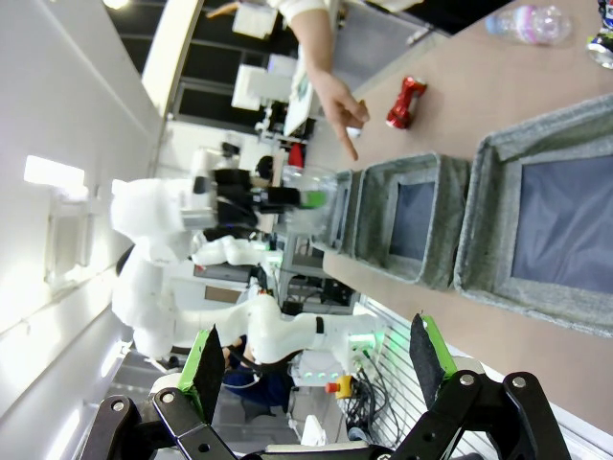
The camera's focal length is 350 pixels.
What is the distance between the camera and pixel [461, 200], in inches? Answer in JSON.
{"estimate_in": 20.7}

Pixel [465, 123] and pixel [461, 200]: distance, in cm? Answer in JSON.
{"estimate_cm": 15.9}

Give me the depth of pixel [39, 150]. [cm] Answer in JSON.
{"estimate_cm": 205.6}

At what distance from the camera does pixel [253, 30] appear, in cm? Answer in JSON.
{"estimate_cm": 430.0}

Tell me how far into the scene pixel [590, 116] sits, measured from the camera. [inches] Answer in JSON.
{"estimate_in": 10.0}

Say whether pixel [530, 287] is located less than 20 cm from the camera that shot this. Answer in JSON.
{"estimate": false}

